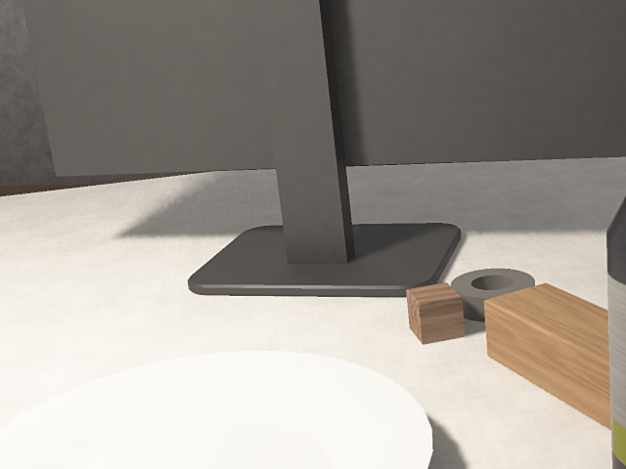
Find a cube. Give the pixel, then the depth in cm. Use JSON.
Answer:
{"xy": [435, 313], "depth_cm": 68.1}

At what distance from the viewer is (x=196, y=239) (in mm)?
996

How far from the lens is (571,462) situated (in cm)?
52.0

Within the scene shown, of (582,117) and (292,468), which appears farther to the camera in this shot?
(582,117)

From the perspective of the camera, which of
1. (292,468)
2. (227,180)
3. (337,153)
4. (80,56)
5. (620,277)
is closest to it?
(620,277)

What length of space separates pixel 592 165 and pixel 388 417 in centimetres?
63.7

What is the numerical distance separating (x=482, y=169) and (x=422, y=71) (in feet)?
1.196

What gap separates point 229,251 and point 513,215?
27.9 centimetres

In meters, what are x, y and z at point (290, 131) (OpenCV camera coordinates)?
(-0.018, -0.087, 0.819)

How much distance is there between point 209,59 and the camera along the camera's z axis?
850mm

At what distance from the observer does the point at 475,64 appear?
78.0 centimetres

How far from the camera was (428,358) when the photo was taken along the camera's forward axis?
66.5 centimetres

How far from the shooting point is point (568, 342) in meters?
0.566

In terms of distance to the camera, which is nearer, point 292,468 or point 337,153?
point 292,468

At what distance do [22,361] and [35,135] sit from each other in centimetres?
430.7

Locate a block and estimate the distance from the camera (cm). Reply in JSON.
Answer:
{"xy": [554, 345], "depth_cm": 57.8}

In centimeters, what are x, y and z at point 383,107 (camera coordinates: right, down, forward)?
(5.9, -10.6, 81.5)

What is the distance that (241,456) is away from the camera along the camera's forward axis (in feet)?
1.830

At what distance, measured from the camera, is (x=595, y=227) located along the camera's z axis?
0.891m
